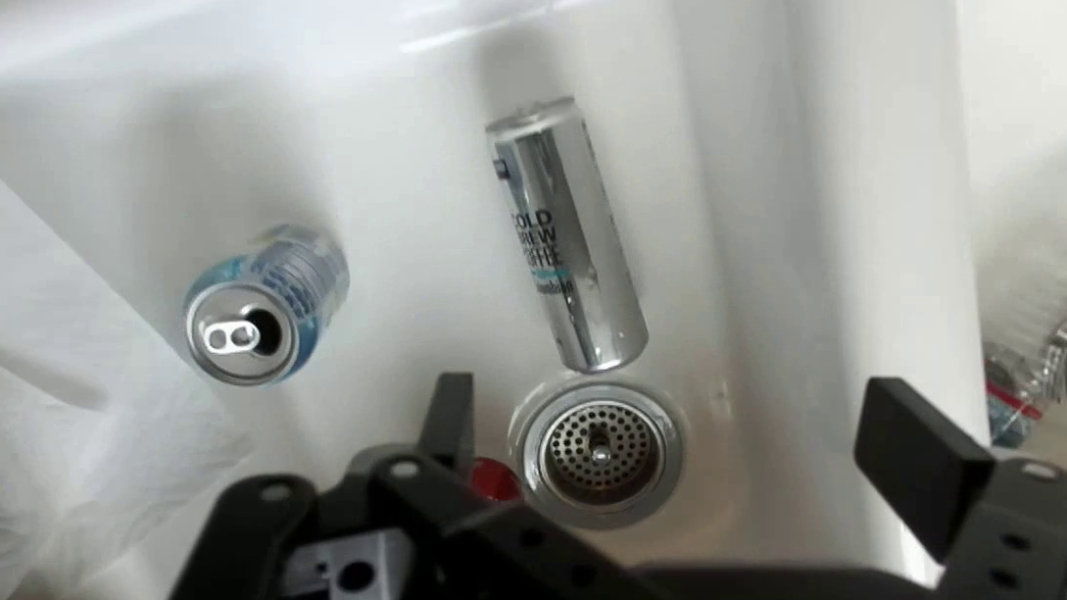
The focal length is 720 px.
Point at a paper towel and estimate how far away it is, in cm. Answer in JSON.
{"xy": [16, 359], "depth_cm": 27.3}
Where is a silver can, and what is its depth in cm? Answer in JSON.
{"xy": [572, 241], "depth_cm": 40.6}
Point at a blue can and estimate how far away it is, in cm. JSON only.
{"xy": [265, 304], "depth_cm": 34.4}
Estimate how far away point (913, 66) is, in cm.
24.9
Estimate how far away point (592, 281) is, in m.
0.415
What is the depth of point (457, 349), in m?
0.471
